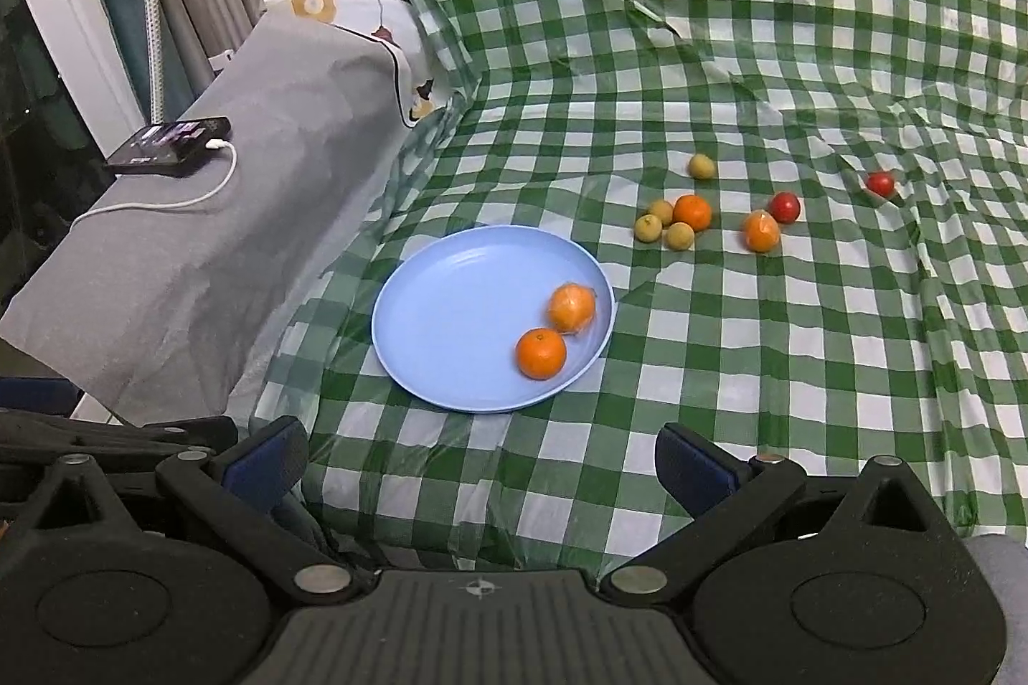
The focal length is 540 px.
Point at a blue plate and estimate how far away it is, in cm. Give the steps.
Position in the image: (476, 287)
Endpoints: (372, 319), (612, 319)
Size in pixels = 612 - 372 = 240 px
True size ≈ 19.6 cm
Distance = focal length * true size / size in pixels = 540 * 19.6 / 240 = 44.1 cm
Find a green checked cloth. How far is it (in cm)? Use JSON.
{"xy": [810, 3], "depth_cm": 54.1}
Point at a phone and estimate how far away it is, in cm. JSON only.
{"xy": [169, 148], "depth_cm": 43.1}
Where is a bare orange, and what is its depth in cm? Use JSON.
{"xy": [691, 210], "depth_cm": 48.2}
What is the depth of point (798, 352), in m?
0.374
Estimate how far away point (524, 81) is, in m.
0.711
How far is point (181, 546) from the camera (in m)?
0.057
